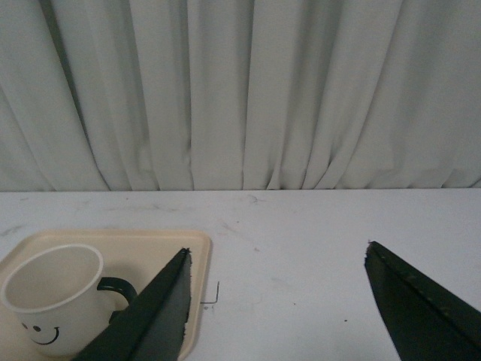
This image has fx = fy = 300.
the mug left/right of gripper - Left
